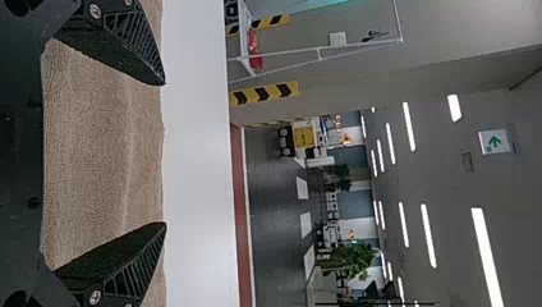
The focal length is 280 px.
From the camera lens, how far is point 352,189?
32.108 ft

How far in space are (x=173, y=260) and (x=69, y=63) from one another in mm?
280

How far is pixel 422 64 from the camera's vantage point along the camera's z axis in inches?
79.13

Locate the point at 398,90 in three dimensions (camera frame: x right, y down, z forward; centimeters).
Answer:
(107.6, -54.3, 241.7)

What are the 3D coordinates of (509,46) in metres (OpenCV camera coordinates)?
(1.609, -0.726, 1.891)

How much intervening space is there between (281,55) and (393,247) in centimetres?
830.4

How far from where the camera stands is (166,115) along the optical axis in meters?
0.420

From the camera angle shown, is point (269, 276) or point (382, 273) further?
point (382, 273)

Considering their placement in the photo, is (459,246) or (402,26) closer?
(402,26)

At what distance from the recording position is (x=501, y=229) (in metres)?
3.028

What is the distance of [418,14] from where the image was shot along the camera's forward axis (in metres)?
2.086

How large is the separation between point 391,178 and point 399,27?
7396 mm

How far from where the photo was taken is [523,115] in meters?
2.459

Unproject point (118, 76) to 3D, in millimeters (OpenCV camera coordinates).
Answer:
(-172, -83, 302)

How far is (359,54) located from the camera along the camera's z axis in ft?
7.016

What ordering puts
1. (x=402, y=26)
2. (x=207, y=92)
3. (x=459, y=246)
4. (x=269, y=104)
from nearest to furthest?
(x=207, y=92) < (x=402, y=26) < (x=269, y=104) < (x=459, y=246)

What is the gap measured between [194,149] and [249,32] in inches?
74.37

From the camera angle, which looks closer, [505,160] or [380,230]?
[505,160]

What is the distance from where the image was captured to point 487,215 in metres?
3.279

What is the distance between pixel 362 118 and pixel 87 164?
944.7cm

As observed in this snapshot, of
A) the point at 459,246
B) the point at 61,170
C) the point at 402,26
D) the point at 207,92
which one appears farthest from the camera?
the point at 459,246

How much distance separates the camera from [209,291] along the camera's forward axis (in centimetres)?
47.6

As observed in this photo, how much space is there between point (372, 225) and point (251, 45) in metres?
8.715
